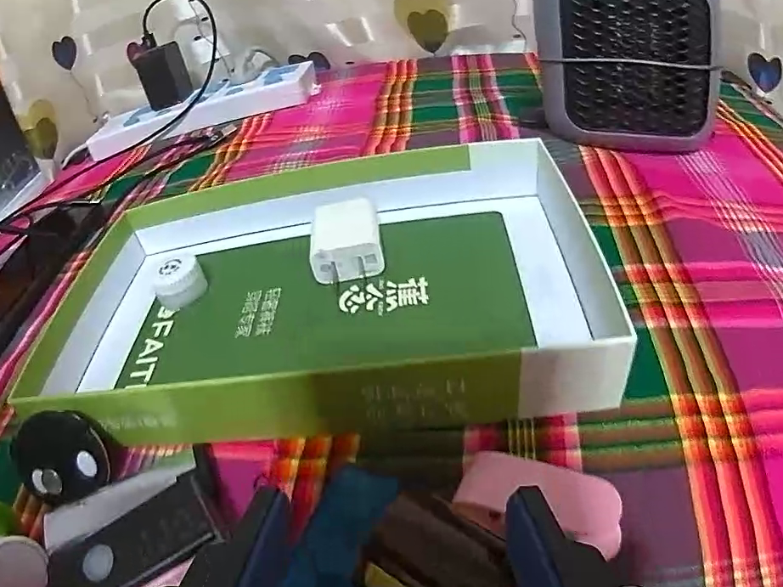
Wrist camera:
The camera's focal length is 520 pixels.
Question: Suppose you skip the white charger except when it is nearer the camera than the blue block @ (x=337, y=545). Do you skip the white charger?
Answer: yes

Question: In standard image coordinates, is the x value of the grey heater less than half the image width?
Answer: no

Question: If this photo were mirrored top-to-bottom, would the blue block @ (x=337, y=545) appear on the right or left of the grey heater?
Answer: left

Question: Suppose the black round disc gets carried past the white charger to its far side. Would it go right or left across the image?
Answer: right

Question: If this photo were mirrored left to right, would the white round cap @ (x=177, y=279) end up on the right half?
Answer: yes

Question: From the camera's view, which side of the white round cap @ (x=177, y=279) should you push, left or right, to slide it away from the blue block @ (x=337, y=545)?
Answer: right

